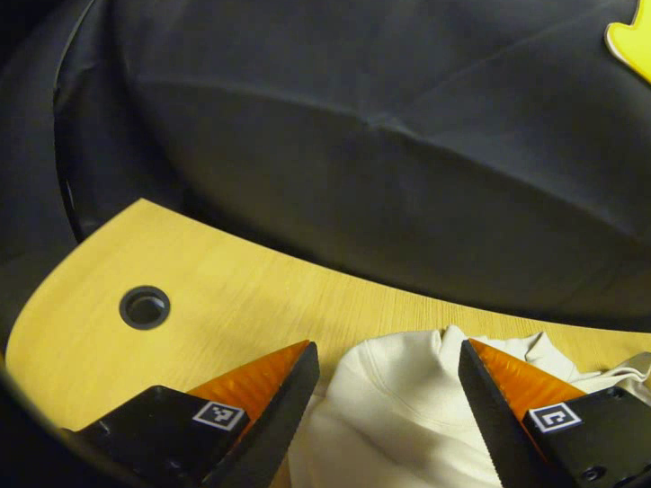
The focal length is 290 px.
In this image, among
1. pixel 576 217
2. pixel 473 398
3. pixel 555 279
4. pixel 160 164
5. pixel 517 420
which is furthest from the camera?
pixel 160 164

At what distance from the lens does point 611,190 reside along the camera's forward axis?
0.159 metres

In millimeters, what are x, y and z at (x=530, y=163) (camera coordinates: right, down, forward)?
(161, -75, 179)

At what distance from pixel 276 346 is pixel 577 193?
0.302 metres

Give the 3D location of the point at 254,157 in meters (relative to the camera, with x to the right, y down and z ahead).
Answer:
(-0.072, -0.092, 0.263)

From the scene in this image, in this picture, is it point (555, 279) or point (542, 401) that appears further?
point (555, 279)

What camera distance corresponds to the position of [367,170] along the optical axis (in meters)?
0.235

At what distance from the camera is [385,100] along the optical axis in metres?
0.192

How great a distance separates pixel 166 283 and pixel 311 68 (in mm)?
249

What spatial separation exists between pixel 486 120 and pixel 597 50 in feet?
0.429

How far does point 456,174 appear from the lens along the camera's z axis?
21.0 centimetres

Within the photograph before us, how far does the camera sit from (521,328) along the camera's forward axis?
0.266m

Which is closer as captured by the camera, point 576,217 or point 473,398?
point 473,398

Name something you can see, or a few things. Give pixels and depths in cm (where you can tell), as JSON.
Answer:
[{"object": "wooden table", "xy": [227, 306], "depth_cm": 24.5}, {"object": "cream garment", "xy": [389, 440]}]

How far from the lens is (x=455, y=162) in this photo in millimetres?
204

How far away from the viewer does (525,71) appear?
0.446 ft

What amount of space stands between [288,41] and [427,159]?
16.6 centimetres

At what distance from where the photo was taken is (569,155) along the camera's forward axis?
0.160 meters
